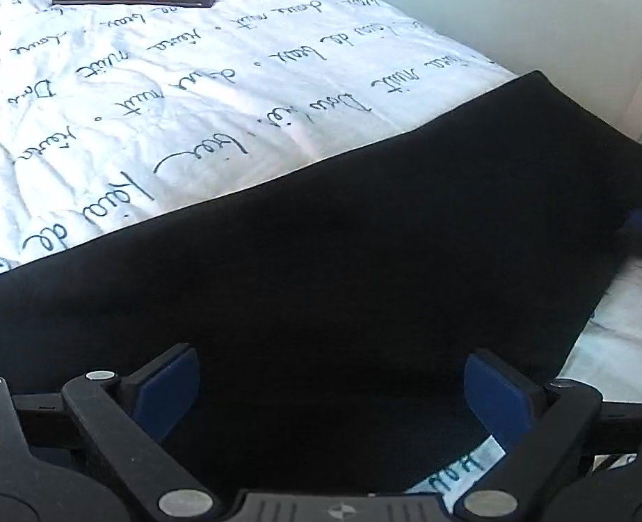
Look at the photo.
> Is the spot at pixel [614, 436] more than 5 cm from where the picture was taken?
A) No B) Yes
B)
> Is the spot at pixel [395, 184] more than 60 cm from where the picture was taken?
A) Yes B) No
B)
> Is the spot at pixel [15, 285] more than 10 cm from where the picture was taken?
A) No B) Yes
B)
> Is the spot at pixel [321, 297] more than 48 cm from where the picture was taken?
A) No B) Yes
A)
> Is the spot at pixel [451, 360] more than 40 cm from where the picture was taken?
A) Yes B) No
B)
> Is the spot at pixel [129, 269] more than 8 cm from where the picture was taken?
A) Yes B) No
A)
